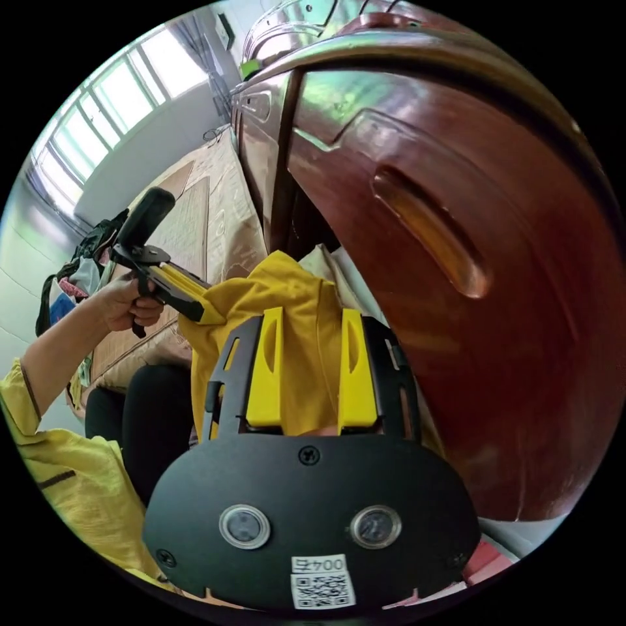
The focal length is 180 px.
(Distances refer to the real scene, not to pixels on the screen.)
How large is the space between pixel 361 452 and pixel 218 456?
4.4 cm

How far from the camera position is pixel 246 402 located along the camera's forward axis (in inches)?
2.59

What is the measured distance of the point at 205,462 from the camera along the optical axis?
1.56 inches

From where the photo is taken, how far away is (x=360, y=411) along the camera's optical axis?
6.3 cm

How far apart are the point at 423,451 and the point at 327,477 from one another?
32 millimetres

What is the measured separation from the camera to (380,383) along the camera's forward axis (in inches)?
2.86

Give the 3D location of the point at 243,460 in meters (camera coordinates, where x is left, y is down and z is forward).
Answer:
(0.021, 0.043, 0.042)

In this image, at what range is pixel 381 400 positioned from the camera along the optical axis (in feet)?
0.216

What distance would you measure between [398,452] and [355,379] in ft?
0.118

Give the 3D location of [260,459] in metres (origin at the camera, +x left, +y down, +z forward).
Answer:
(0.016, 0.042, 0.043)

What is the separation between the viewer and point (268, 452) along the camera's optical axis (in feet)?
0.146

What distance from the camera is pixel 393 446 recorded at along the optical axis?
0.147 feet

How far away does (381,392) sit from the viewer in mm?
69

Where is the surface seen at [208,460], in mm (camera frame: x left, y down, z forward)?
(33, 45, 40)

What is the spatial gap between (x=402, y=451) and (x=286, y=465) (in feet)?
0.116

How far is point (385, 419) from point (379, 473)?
0.91 inches

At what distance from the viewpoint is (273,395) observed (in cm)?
6.8
